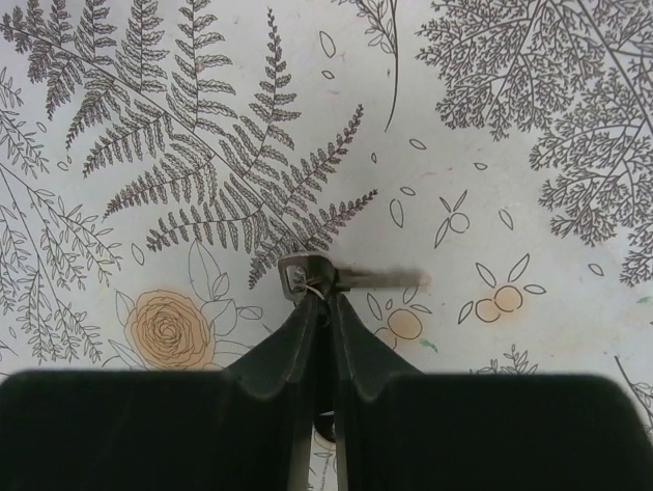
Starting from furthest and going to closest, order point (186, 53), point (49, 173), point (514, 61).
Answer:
point (49, 173)
point (186, 53)
point (514, 61)

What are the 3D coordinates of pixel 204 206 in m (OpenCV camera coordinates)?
(-0.046, -0.015, 0.155)

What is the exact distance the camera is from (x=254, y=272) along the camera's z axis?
157 millimetres

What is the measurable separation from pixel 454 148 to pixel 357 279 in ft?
0.183

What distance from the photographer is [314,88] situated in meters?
0.137

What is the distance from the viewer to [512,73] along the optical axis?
0.404 feet

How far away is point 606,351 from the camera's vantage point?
5.35 inches

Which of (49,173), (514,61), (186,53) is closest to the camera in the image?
(514,61)

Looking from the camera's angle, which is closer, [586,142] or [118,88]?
[586,142]

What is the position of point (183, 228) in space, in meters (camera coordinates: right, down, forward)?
(-0.056, -0.006, 0.159)

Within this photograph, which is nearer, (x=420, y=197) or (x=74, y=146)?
(x=420, y=197)

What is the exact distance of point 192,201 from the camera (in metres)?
0.156

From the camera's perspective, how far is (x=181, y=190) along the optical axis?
155 mm

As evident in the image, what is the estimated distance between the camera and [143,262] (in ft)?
0.546

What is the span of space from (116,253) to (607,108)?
18.3cm

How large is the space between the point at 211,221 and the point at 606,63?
13.8 centimetres

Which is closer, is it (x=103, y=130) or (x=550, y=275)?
(x=550, y=275)

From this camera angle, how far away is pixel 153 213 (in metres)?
0.160

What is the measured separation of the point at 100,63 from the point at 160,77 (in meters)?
0.025

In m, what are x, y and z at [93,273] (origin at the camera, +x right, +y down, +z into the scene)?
(-0.099, 0.012, 0.173)

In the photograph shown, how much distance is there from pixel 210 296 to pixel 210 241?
0.075ft

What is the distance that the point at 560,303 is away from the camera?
0.445 feet

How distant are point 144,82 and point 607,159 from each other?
0.519ft
